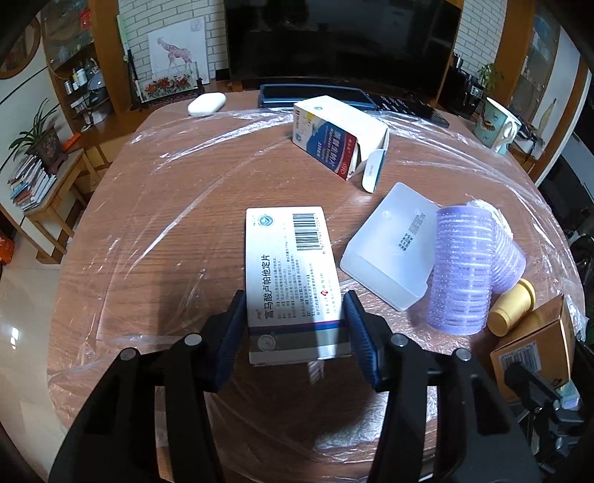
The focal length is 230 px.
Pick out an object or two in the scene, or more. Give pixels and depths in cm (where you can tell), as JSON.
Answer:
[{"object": "wood-grain worktop", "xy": [167, 230], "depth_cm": 15.5}, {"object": "clear plastic film", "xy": [208, 156]}]

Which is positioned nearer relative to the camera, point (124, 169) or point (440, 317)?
point (440, 317)

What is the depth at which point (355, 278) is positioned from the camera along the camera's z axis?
0.452 feet

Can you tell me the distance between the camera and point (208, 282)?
13.5cm

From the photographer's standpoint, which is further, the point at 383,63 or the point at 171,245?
the point at 383,63

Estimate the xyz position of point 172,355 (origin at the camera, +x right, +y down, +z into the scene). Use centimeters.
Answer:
(-4.3, 3.9, 6.4)

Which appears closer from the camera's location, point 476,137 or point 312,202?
point 312,202

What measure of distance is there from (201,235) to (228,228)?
21 millimetres

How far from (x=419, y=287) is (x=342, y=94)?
27.8cm

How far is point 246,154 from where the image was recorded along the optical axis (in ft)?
0.666

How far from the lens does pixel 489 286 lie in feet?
0.303

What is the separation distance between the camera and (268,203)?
0.560 feet

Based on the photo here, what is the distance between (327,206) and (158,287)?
0.445ft

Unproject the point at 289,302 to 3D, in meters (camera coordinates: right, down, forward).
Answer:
(-0.003, 0.030, 0.111)

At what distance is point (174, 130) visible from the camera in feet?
0.771

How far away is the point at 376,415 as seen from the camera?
94 mm

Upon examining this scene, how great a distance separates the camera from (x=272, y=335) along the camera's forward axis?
0.330 ft

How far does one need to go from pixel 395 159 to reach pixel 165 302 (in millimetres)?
240
